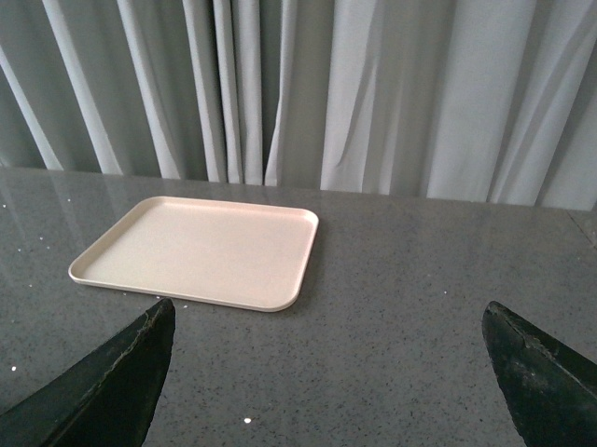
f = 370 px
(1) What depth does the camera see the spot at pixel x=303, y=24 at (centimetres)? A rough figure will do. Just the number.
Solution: 54
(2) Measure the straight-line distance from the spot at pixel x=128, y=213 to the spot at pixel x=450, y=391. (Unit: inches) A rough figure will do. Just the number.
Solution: 20
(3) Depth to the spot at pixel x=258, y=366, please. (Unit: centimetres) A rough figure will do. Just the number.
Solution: 36
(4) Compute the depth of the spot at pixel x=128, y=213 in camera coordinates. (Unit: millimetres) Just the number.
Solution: 583
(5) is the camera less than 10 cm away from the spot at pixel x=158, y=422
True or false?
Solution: False.
